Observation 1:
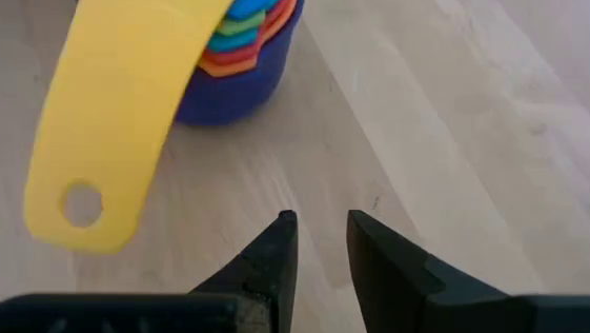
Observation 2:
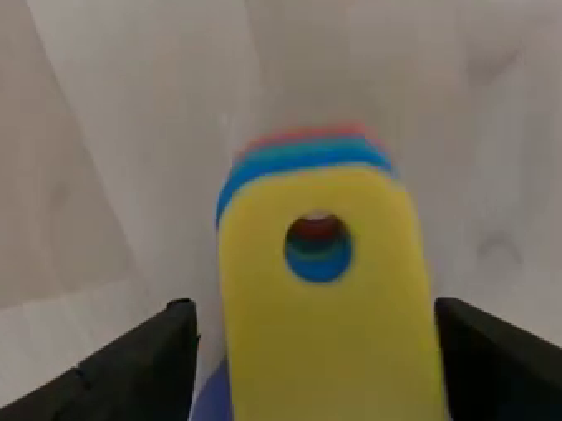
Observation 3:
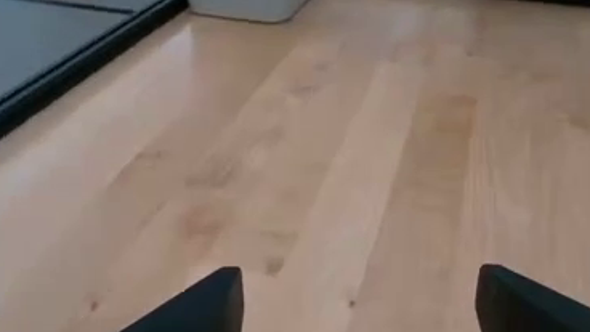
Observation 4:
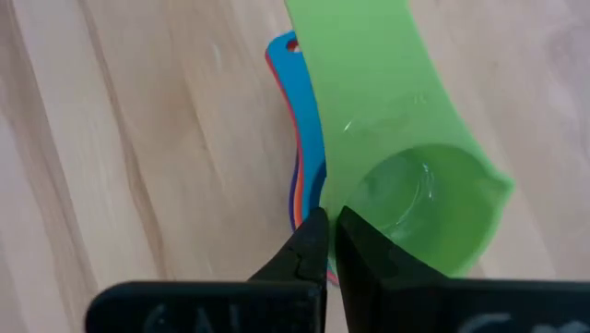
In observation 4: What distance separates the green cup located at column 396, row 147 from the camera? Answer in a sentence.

Judging by eye, the green cup located at column 396, row 147 is 10.2 cm from the camera.

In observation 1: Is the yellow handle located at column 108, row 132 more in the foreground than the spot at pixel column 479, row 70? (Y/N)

Y

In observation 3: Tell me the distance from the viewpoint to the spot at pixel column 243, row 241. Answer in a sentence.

The spot at pixel column 243, row 241 sits 31.9 cm from the camera.

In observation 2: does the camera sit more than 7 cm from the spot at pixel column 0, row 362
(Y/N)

Y

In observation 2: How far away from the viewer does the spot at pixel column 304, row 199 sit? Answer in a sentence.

The estimated depth of the spot at pixel column 304, row 199 from the camera is 7.4 cm.

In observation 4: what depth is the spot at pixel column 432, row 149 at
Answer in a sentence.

The distance between the camera and the spot at pixel column 432, row 149 comes out to 11.2 cm.

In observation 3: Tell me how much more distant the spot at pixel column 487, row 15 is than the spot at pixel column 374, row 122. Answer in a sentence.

Relative to the camera, the spot at pixel column 487, row 15 is deeper than the spot at pixel column 374, row 122 by 18.8 cm.

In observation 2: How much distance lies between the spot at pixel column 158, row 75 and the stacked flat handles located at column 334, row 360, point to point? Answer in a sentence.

The stacked flat handles located at column 334, row 360 lie at a distance from the spot at pixel column 158, row 75 of about 7.6 cm.

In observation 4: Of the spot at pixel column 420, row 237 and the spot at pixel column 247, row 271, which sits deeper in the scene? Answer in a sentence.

Looking at the spot at pixel column 420, row 237 and the spot at pixel column 247, row 271, the one further back is the spot at pixel column 247, row 271.

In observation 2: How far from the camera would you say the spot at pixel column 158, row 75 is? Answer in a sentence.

Seen from the camera, the spot at pixel column 158, row 75 lies at a depth of 12.0 cm.

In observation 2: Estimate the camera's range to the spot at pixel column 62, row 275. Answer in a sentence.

The distance from the camera to the spot at pixel column 62, row 275 is 14.0 cm.

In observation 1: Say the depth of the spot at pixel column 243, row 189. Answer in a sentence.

The camera depth at the spot at pixel column 243, row 189 is 15.2 cm.

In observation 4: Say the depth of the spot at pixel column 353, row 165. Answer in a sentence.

Along the camera's viewing axis, the spot at pixel column 353, row 165 is 10.1 cm out.

